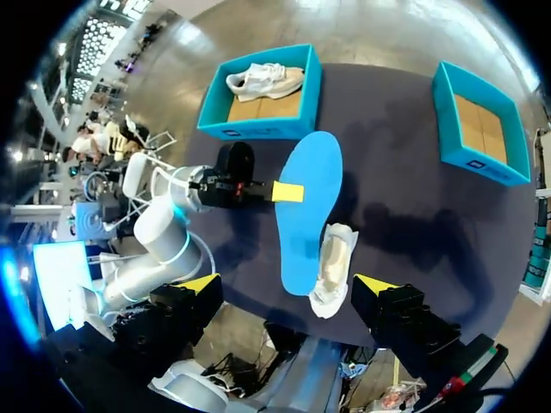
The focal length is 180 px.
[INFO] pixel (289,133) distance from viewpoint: 501 mm
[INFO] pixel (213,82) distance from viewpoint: 500 mm
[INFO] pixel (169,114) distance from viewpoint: 2110 mm
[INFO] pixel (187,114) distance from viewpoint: 1931 mm
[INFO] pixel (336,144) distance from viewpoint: 234 mm
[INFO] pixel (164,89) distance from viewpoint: 2261 mm
